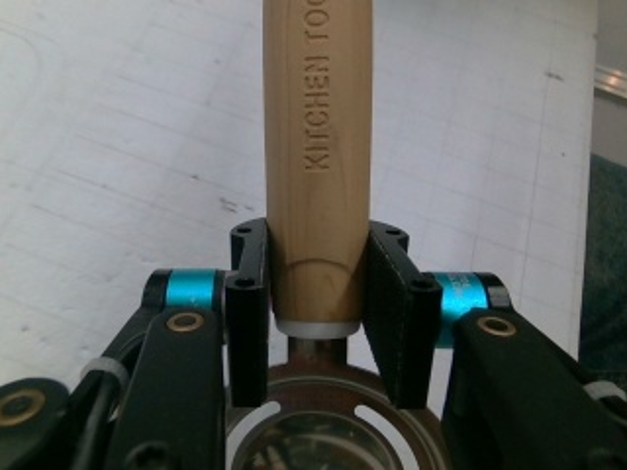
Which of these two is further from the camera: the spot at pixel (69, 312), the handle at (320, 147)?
the spot at pixel (69, 312)

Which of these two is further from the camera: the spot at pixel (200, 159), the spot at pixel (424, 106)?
the spot at pixel (424, 106)

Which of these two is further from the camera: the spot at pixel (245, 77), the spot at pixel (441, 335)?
the spot at pixel (245, 77)

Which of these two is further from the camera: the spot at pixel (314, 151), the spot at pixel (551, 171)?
the spot at pixel (551, 171)

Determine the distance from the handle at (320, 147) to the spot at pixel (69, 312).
13.2 cm

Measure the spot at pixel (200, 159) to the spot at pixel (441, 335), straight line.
14.8 cm

